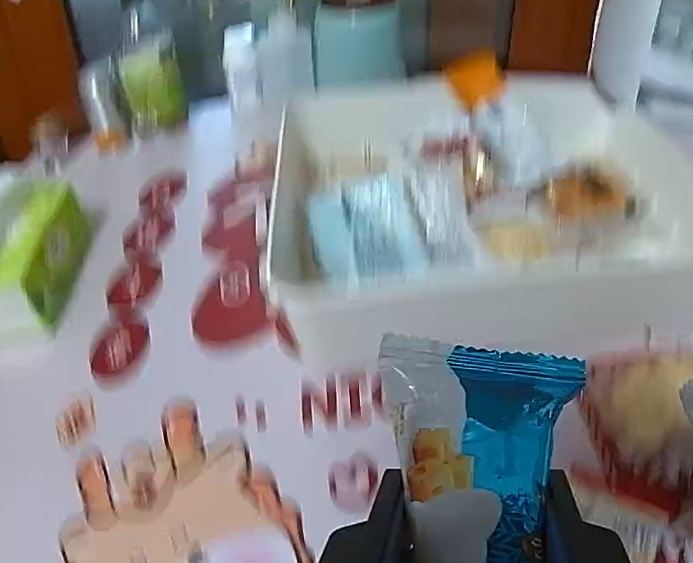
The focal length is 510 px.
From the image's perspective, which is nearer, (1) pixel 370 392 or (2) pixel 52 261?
(1) pixel 370 392

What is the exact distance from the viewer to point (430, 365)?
4.64 inches

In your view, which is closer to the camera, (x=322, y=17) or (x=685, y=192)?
(x=685, y=192)

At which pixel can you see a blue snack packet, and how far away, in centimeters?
(495, 460), 10.1 centimeters

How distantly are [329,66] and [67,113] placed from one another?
0.396 metres

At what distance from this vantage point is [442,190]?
36.8cm

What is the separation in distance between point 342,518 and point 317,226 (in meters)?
0.204

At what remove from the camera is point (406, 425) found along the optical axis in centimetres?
11.0

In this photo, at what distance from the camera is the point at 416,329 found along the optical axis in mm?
298

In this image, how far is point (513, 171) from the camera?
1.326ft

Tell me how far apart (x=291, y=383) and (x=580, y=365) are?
244mm

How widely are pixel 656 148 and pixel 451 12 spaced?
38.8 centimetres

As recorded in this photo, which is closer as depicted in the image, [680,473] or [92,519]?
[680,473]

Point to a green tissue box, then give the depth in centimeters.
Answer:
(28, 260), 37.3 centimeters

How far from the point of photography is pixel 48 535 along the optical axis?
0.896 ft

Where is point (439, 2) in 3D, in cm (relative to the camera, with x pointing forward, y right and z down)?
(62.3, 10.4, -38.7)

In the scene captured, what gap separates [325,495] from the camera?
27.8 cm

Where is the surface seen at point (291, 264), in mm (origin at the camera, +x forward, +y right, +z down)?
(327, -36, -11)

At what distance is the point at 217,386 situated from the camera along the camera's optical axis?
1.117 ft
